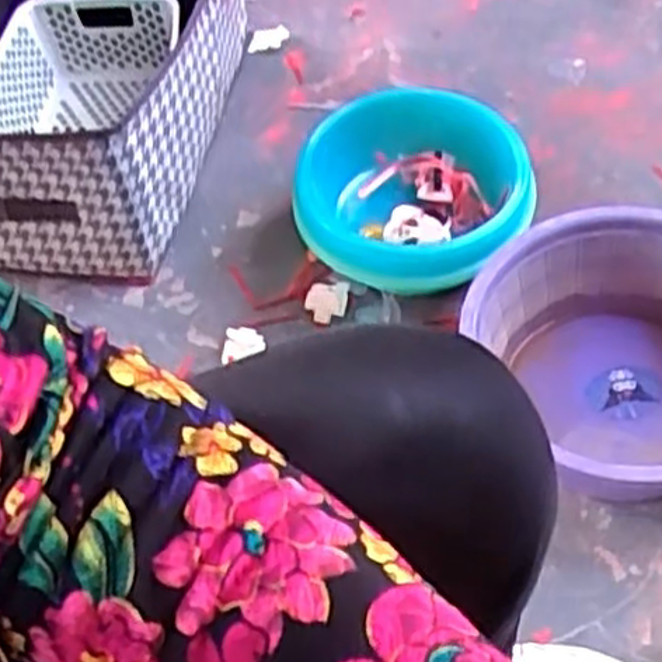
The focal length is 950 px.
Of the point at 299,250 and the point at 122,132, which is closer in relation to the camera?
the point at 122,132

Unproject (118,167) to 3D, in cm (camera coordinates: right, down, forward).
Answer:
(-20.2, -15.3, 97.0)

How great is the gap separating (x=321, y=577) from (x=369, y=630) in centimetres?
2.2

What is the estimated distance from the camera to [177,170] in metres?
1.102

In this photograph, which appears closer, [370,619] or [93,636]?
[370,619]

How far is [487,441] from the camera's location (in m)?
0.357

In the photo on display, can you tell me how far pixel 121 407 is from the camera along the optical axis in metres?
0.314

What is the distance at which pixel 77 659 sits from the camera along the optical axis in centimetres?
30.0

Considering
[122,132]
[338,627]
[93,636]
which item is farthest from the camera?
[122,132]

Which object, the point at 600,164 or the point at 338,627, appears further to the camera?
the point at 600,164

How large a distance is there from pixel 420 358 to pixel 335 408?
40 mm

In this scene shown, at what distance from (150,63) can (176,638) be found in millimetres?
1139

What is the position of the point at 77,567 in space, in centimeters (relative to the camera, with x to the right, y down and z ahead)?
(-7.8, 7.3, 29.4)

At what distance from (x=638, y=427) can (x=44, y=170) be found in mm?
631

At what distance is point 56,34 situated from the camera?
1.319m

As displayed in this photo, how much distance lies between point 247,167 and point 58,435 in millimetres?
901

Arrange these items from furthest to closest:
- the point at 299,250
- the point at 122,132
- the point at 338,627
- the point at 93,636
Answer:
the point at 299,250
the point at 122,132
the point at 93,636
the point at 338,627

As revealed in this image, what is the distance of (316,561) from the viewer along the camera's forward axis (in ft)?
0.914

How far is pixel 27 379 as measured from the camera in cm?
29.6

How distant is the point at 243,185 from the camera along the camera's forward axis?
3.821 ft

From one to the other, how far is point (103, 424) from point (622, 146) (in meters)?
0.987

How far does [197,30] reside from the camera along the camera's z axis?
109.8 centimetres

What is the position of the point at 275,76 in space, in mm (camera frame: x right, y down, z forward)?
(-69, -327, 1317)
